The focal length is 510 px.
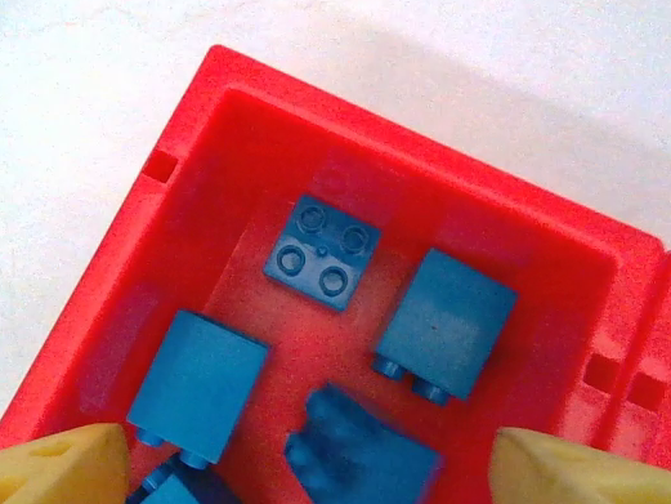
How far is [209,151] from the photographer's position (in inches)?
5.08

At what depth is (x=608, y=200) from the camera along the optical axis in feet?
0.668

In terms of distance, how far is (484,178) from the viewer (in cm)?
12.2

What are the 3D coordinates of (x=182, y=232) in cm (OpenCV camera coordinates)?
(-4.2, -0.5, 13.6)

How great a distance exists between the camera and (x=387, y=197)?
0.480 feet

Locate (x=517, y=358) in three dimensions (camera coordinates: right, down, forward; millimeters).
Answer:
(51, 30, 146)

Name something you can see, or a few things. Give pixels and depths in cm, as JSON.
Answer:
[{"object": "red tray", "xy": [184, 129], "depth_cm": 12.0}]

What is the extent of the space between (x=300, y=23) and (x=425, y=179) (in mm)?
126

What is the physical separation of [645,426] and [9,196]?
22.5 centimetres

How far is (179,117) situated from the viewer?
4.76 inches

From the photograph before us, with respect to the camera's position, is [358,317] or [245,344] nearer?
[245,344]

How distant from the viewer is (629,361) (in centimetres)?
11.4

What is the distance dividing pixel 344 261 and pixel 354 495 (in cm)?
7.4

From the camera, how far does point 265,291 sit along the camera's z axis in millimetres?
189

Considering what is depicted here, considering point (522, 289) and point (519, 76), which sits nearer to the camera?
point (522, 289)

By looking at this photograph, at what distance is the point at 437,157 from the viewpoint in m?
0.123

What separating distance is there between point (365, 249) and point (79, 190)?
0.118 m
